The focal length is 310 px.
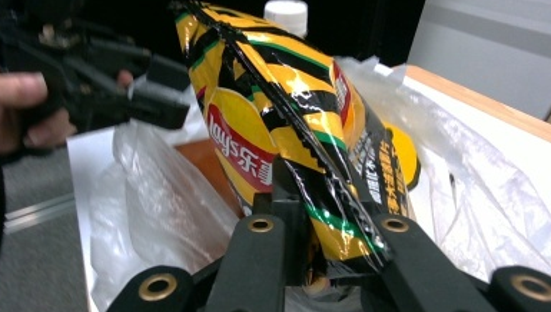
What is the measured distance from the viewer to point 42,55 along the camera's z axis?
194mm

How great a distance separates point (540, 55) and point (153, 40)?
1.413 meters

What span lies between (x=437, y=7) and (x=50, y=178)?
1819 mm

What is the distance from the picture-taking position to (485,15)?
1.228m

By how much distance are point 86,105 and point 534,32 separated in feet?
4.842

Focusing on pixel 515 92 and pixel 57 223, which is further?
pixel 515 92

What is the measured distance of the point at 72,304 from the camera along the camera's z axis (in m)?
0.891

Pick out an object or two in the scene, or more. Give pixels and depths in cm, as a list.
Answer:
- chip bag (279, 119): 9.0 cm

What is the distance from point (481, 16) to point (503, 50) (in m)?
0.166

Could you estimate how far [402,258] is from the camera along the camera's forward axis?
0.063 metres

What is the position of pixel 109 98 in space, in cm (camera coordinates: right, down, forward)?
(-10.7, -3.7, 20.1)

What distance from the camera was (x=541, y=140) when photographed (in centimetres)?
37.1

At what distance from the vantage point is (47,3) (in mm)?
202

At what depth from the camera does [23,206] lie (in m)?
1.162

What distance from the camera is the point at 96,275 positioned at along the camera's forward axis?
235mm

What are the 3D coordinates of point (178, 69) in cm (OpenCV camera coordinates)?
(-8.7, -7.7, 27.7)

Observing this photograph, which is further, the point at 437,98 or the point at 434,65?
the point at 434,65

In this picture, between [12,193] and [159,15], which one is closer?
[159,15]
